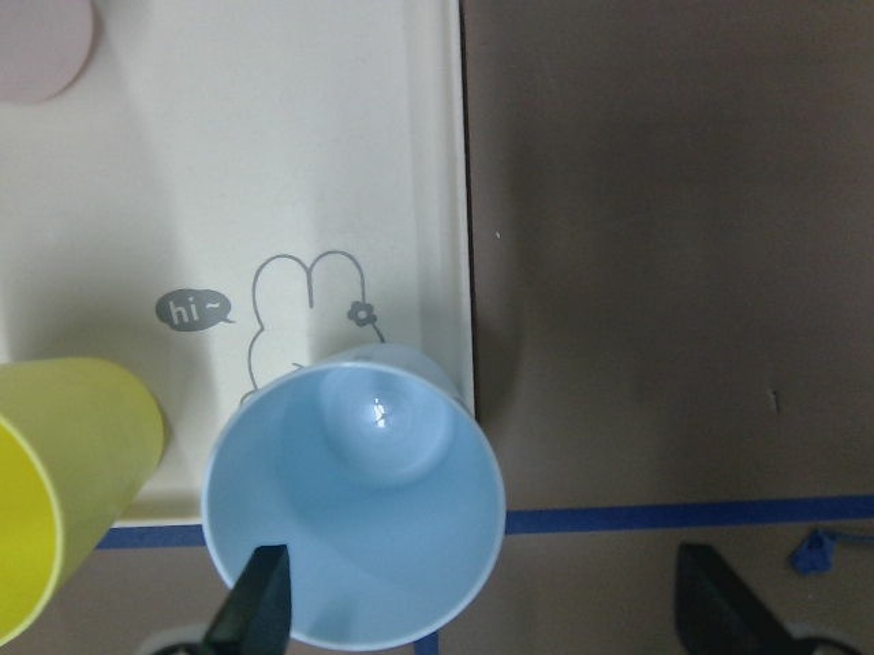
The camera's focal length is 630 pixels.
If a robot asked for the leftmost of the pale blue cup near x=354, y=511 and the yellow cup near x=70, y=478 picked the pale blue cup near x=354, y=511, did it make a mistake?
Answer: Yes.
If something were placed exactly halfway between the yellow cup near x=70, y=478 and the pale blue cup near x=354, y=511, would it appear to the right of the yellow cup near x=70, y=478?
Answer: Yes.
